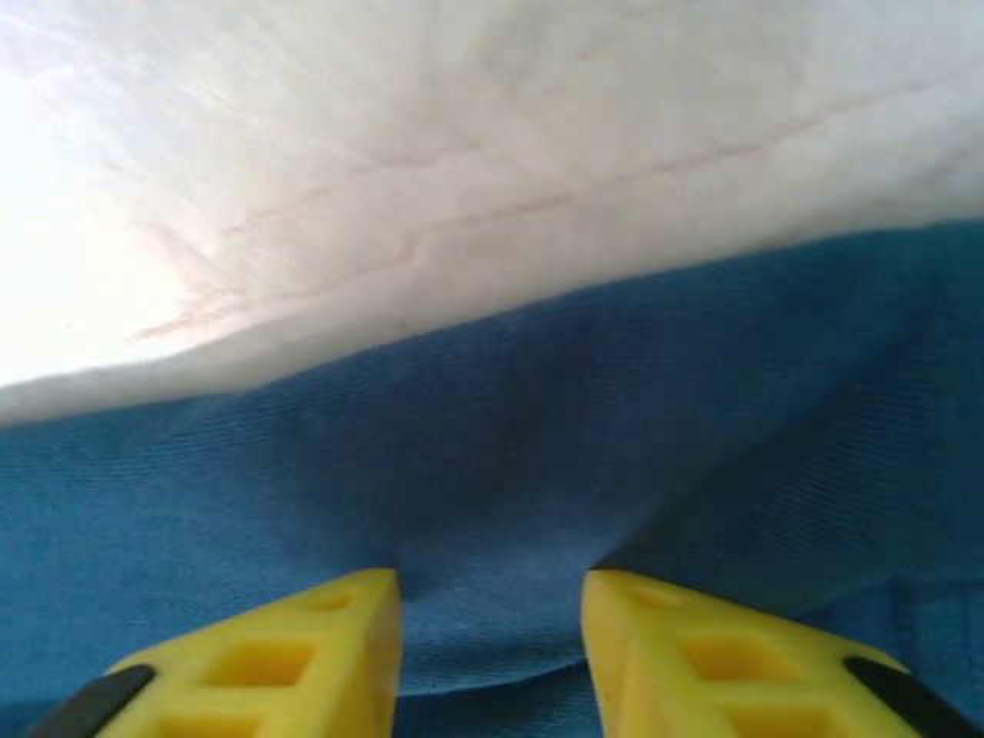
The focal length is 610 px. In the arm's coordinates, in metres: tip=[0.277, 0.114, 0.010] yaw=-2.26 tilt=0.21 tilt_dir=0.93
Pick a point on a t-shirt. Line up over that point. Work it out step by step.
T-shirt: pixel (540, 415)
Spot straight below the gripper: (494, 598)
Gap right in the picture ≈ 0.006 m
Gap up in the picture ≈ 0.035 m
Picture right, in the arm's axes = (cos(yaw), sin(yaw)) = (cos(-2.26), sin(-2.26)) = (-0.636, -0.772)
Picture up, in the arm's axes = (-sin(yaw), cos(yaw)) = (0.772, -0.636)
Move = gap right × picture right + gap up × picture up = 0.006 × (-0.636, -0.772) + 0.035 × (0.772, -0.636) = (0.023, -0.027) m
Target = tip + move = (0.277, 0.114) + (0.023, -0.027) = (0.300, 0.087) m
Length of the move = √(0.023² + (-0.027)²) = 0.035 m
Lined up before moving (within 0.02 m)? 0.035 ≥ 0.02, so no
